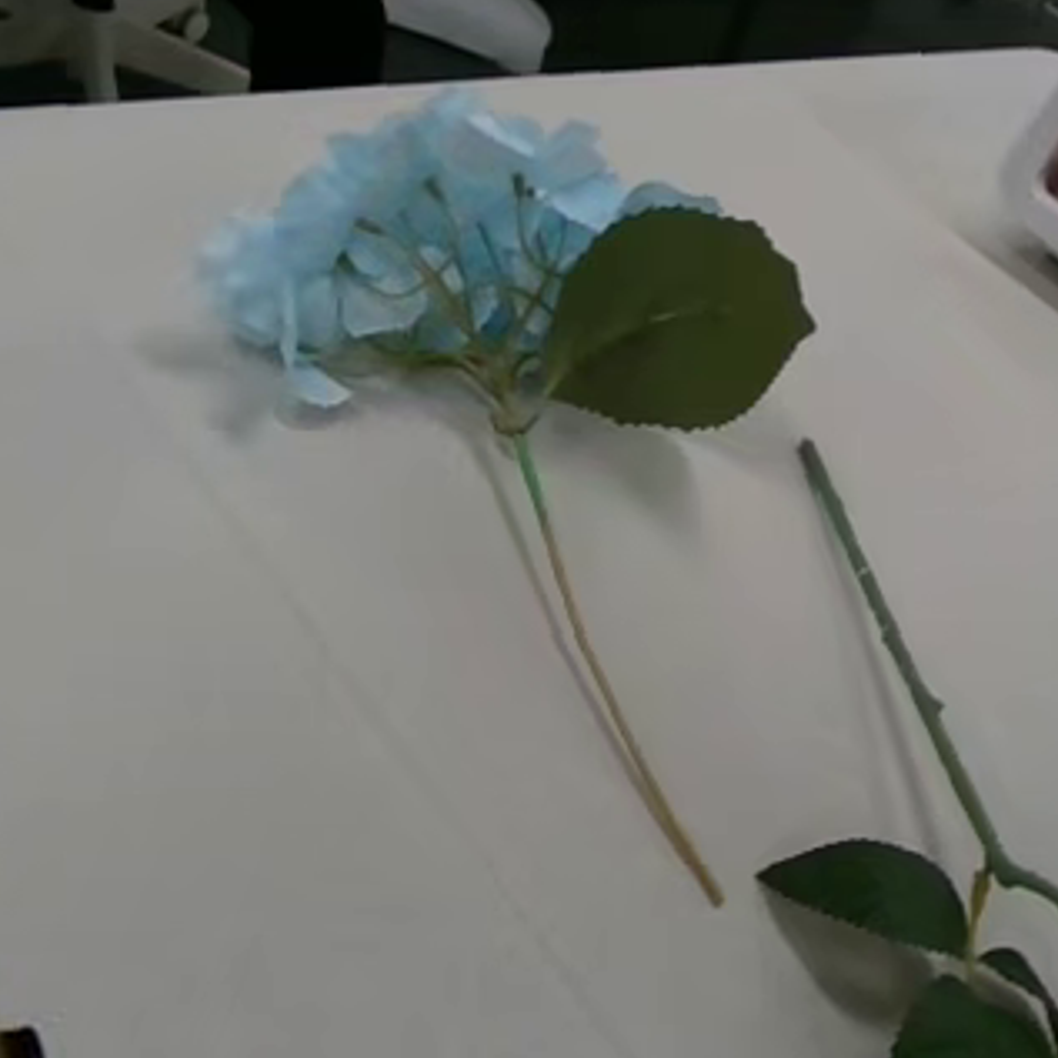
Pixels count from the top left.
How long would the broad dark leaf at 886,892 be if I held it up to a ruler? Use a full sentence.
The real-world length of the broad dark leaf at 886,892 comes to approximately 4.8 cm.

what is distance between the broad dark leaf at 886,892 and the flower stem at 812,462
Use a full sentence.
A string stretched from the broad dark leaf at 886,892 to the flower stem at 812,462 would measure 19.8 cm.

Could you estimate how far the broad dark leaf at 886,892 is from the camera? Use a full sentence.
The range from the camera to the broad dark leaf at 886,892 is 34.3 cm.

